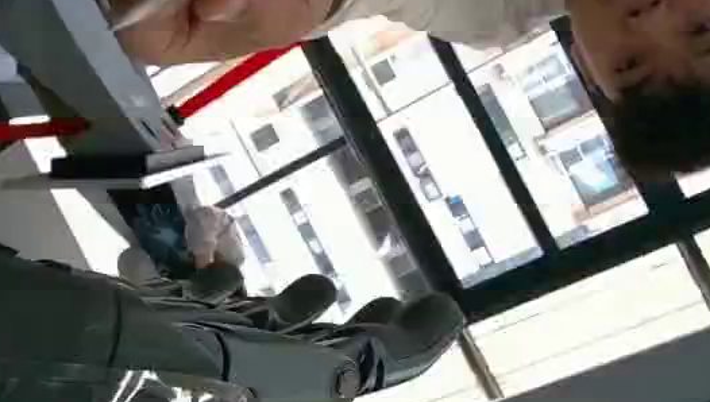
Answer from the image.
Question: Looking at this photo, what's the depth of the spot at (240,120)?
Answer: 378.1 cm

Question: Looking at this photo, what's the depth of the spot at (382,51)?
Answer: 340.1 cm

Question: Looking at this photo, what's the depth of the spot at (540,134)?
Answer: 324.2 cm

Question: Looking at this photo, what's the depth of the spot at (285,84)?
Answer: 367.0 cm

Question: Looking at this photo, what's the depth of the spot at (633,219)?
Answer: 320.7 cm

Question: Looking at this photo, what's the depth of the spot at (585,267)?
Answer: 329.8 cm

